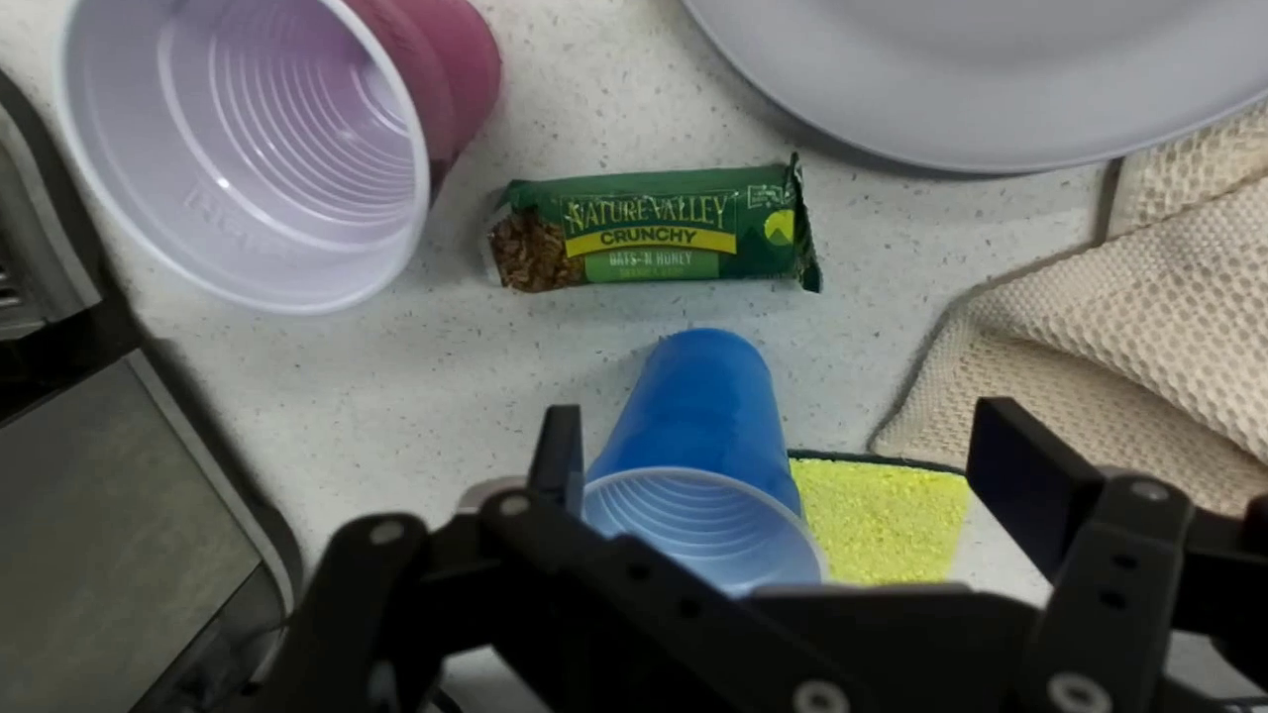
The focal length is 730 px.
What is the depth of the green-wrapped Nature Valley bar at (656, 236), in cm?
28.5
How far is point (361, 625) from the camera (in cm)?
8.9
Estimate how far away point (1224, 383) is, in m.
0.266
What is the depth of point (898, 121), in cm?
25.5
